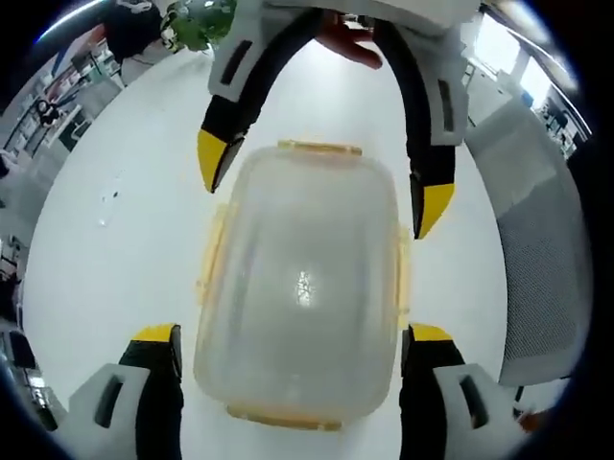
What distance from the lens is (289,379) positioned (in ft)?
0.440

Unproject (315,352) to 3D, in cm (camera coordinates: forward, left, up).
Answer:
(14.4, -1.3, -9.7)

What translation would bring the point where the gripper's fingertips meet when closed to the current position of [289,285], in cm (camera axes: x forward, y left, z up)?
(4.3, 0.6, 0.6)

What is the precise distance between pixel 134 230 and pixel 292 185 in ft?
0.666

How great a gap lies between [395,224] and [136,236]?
0.966 feet

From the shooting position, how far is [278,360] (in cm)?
14.1

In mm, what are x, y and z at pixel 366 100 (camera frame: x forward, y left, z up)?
(285, -116, 229)

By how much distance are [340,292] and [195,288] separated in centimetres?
13.1

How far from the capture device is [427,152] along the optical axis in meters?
0.087

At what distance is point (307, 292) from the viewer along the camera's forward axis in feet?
0.540

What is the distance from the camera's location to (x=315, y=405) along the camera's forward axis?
0.123m

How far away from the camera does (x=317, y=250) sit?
0.589 ft

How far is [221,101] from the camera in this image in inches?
3.50

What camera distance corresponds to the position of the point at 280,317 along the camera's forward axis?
15.6cm

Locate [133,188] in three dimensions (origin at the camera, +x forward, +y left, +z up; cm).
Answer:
(21.8, 24.2, 6.4)

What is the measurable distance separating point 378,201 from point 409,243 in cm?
5.4

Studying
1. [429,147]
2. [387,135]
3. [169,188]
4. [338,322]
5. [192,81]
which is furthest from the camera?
[192,81]

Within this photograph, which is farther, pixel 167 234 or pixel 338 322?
pixel 167 234

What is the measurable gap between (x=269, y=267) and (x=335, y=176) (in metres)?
0.118

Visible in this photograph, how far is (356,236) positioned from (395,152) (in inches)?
5.43

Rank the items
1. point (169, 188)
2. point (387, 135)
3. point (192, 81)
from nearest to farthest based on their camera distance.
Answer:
point (169, 188) < point (387, 135) < point (192, 81)

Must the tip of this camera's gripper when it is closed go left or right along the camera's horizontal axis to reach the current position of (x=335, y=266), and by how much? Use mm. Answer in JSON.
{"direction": "right", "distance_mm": 34}

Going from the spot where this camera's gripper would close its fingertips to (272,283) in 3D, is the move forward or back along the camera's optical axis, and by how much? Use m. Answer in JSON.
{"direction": "forward", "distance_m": 0.044}

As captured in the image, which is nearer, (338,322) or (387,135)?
(338,322)

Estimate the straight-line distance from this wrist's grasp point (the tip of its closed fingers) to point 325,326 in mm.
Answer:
46

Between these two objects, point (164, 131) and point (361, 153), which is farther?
point (164, 131)

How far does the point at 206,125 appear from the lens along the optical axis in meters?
0.100
